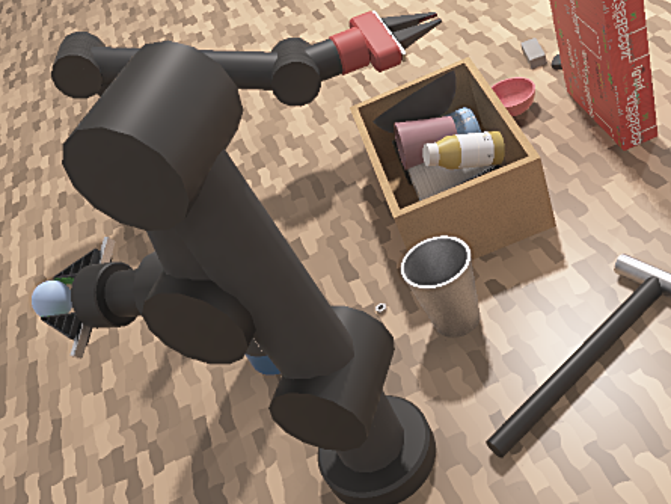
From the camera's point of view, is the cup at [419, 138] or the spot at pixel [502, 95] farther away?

the spot at pixel [502, 95]

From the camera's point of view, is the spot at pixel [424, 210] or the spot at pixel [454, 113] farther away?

the spot at pixel [454, 113]

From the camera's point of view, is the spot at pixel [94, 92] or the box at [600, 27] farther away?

the spot at pixel [94, 92]

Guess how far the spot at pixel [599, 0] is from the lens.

100.6 cm

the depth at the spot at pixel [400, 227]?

104.1 cm

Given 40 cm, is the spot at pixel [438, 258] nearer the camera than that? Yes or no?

no

